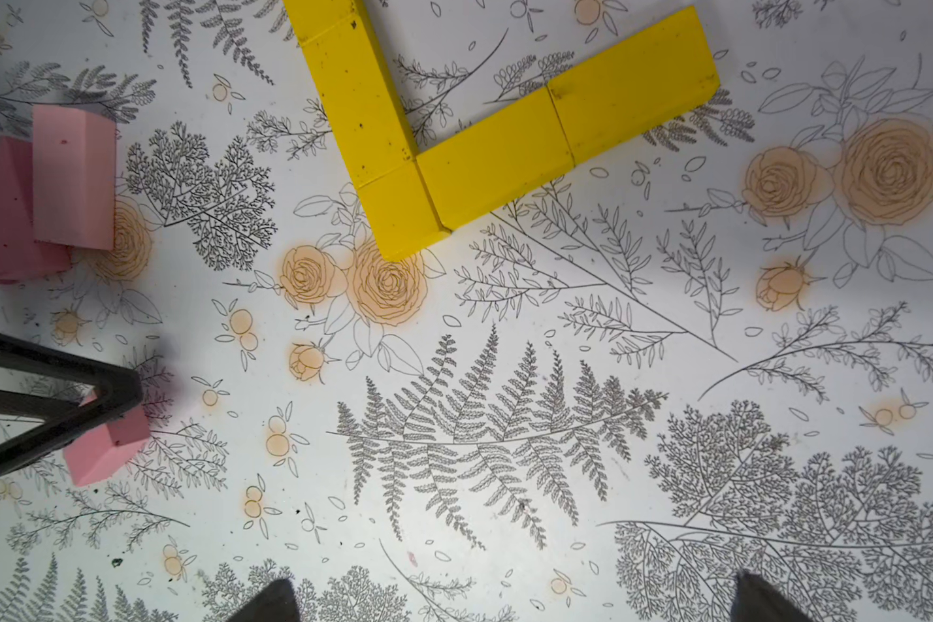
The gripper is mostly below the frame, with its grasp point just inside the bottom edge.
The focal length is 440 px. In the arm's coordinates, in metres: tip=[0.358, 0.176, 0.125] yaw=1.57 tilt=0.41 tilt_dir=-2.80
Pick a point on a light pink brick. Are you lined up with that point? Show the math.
Light pink brick: pixel (106, 447)
Going straight down, the gripper lands at: (548, 446)
Error right in the image: about -0.219 m
Error up in the image: about -0.005 m
Image right, in the arm's axes = (cos(yaw), sin(yaw)) = (cos(1.57), sin(1.57)) = (0.001, 1.000)
Image up, in the arm's axes = (-sin(yaw), cos(yaw)) = (-1.000, 0.001)
Move = error right * image right + error up * image up = -0.219 * (0.001, 1.000) + (-0.005) * (-1.000, 0.001) = (0.005, -0.219) m
New position = tip + move = (0.358, 0.176) + (0.005, -0.219) = (0.363, -0.043) m
Length of the move = sqrt(0.005^2 + (-0.219)^2) = 0.219 m
Lined up (within 0.02 m)? 0.219 >= 0.02, so no
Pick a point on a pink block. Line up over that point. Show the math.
Pink block: pixel (75, 137)
Going straight down, the gripper lands at: (548, 446)
Error right in the image: about -0.225 m
Error up in the image: about 0.135 m
Image right, in the arm's axes = (cos(yaw), sin(yaw)) = (cos(1.57), sin(1.57)) = (0.001, 1.000)
Image up, in the arm's axes = (-sin(yaw), cos(yaw)) = (-1.000, 0.001)
Move = error right * image right + error up * image up = -0.225 * (0.001, 1.000) + 0.135 * (-1.000, 0.001) = (-0.135, -0.225) m
New position = tip + move = (0.358, 0.176) + (-0.135, -0.225) = (0.223, -0.049) m
Length of the move = sqrt((-0.135)^2 + (-0.225)^2) = 0.262 m
Lined up already (within 0.02 m)? 0.262 >= 0.02, so no
